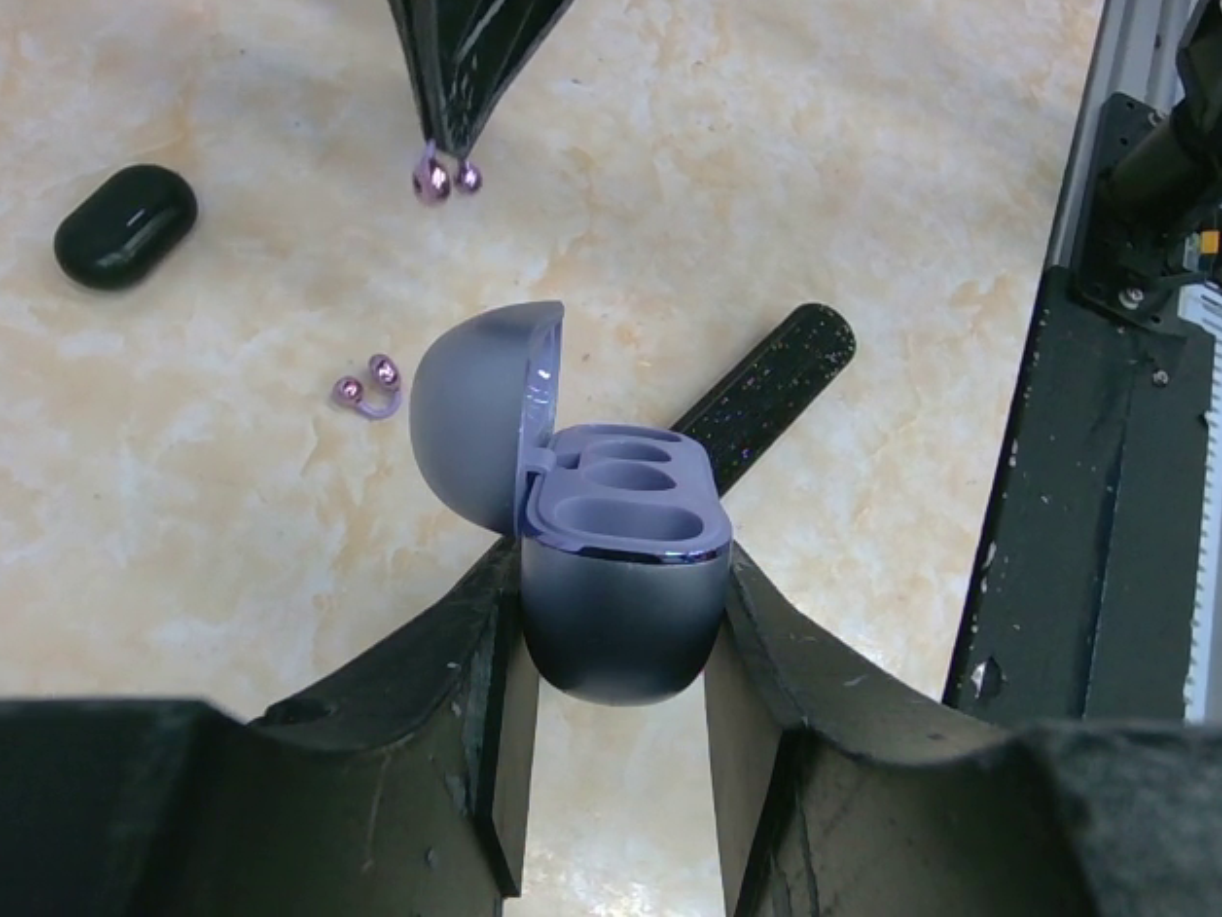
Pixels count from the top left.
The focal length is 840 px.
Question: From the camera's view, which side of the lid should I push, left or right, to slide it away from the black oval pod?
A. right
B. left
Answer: B

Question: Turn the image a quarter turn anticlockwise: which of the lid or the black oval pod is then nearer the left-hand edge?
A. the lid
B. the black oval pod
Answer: B

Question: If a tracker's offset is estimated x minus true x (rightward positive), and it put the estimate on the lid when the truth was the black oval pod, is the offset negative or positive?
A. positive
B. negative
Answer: A

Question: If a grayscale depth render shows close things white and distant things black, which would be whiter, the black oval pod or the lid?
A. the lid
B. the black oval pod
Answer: A

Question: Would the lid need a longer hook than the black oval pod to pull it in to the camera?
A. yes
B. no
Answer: B

